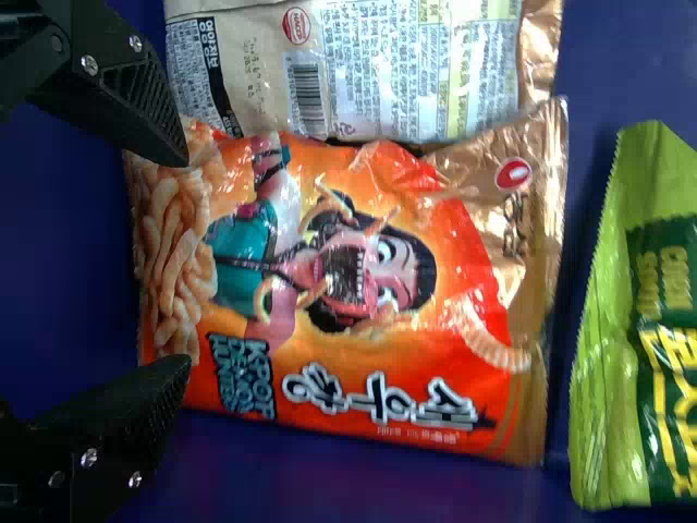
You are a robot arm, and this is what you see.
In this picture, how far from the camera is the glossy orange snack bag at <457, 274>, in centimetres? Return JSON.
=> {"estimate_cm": 17.7}
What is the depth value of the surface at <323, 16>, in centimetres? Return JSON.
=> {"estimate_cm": 18.6}
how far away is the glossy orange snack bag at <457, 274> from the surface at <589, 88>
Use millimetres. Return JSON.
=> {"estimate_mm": 126}
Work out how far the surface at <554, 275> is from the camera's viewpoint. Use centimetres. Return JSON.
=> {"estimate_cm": 18.6}
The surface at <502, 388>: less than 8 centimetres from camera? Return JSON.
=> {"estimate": false}
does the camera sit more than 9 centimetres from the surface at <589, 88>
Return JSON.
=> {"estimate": true}
